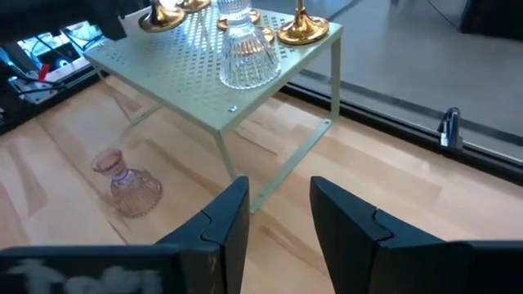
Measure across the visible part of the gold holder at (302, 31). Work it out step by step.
Physical size ≈ 4.5 cm
Edges: (291, 20), (320, 39)
Size in the image = sqrt((320 - 291)^2 + (39 - 20)^2) = 35 px
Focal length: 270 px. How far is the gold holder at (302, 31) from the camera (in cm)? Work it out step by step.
Distance from the camera = focal length * physical size / size in the image = 270 * 4.5 / 35 = 34.7 cm
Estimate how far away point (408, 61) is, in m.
1.928
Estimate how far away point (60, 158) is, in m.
0.479
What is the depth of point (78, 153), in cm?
48.2
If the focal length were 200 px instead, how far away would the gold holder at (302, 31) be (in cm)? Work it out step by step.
Distance from the camera = focal length * physical size / size in the image = 200 * 4.5 / 35 = 25.7 cm
